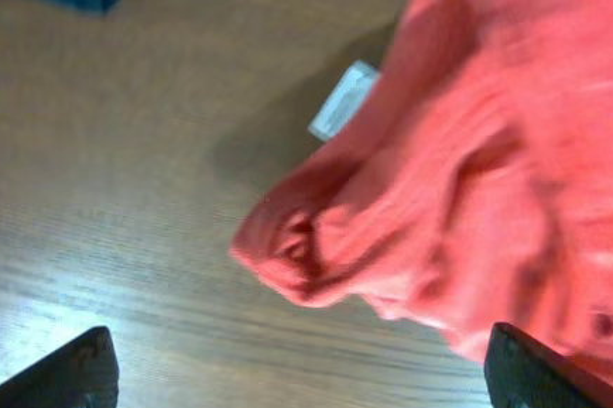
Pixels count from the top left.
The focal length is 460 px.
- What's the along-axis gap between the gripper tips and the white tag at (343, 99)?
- Still 12.3 cm.
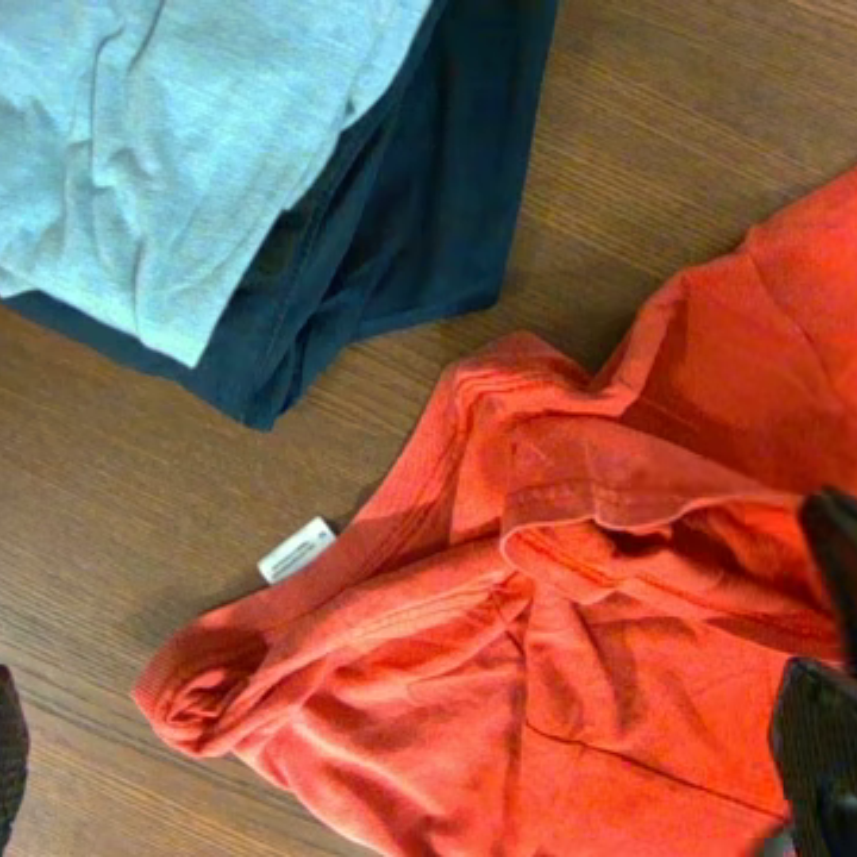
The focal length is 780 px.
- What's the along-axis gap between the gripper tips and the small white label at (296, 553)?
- Still 18.9 cm.
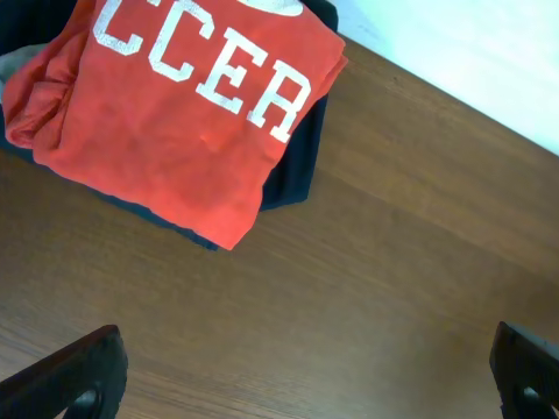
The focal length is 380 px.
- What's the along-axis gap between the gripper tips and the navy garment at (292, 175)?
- Still 28.0 cm.
